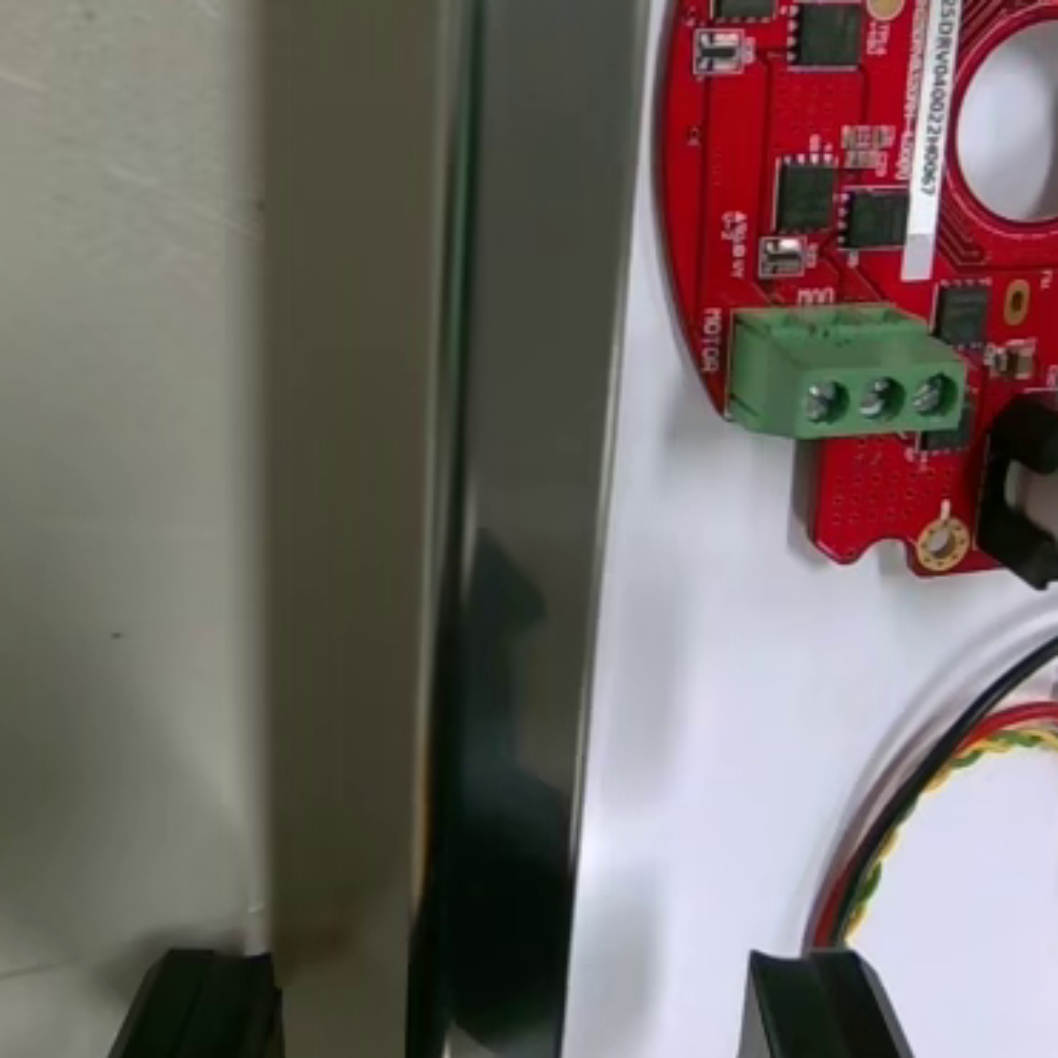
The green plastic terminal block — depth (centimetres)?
10.6 cm
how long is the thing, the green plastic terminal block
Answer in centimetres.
2.2 cm
